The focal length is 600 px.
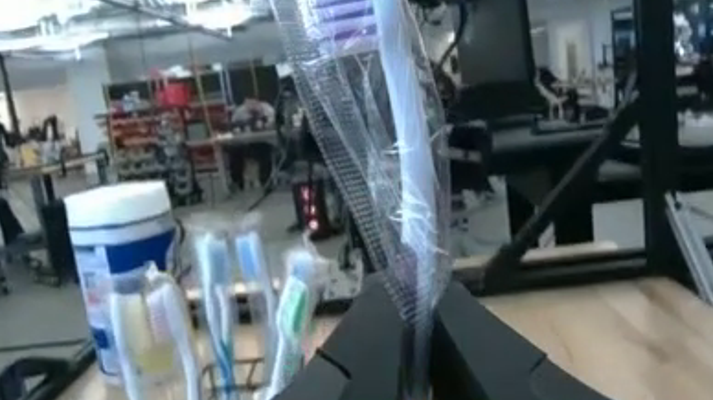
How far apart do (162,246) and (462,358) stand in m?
0.616

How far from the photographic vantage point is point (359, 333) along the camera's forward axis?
8.2 centimetres

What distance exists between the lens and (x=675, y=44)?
0.700 m

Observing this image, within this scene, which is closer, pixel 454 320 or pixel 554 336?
pixel 454 320

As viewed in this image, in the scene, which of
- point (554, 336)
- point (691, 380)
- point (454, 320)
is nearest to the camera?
point (454, 320)

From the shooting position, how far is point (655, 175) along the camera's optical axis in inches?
29.07

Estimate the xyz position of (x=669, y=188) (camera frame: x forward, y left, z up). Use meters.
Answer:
(0.737, -0.391, 0.015)

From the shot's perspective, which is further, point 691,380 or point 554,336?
point 554,336

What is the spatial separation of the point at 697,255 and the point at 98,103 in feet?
15.307

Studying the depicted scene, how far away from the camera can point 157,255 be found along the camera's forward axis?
642 millimetres

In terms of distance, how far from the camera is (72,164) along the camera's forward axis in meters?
4.431

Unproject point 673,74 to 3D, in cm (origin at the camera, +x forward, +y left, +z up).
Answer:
(70.9, -38.1, 15.1)

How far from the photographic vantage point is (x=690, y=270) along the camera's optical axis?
631 millimetres

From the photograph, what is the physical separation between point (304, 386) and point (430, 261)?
3.6 centimetres

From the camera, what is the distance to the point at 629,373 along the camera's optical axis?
47.8 centimetres

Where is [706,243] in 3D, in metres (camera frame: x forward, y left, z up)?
(0.695, -0.413, -0.051)

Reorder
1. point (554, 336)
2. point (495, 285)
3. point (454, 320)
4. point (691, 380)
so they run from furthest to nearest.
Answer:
point (495, 285) → point (554, 336) → point (691, 380) → point (454, 320)

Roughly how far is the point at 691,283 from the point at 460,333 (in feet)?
2.063

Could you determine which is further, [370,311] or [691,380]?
[691,380]

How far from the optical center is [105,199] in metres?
0.612

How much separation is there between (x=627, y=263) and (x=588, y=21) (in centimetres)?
353.1

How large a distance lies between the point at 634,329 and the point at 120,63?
4810mm

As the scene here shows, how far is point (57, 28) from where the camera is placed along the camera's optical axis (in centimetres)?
466.1
